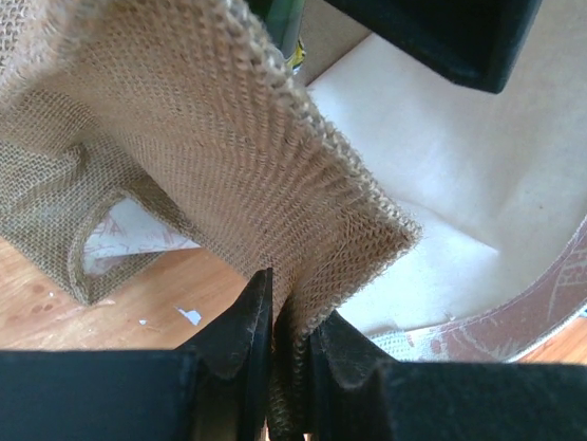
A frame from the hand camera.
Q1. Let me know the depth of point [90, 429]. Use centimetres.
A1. 3.0 cm.

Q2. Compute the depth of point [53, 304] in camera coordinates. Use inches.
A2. 8.8 in.

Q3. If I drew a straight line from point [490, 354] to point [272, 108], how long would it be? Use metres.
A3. 0.147 m.

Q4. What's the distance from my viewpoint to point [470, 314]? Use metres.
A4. 0.185 m.

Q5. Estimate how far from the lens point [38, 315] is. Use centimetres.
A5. 22.0 cm.

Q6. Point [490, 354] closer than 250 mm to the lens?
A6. Yes.

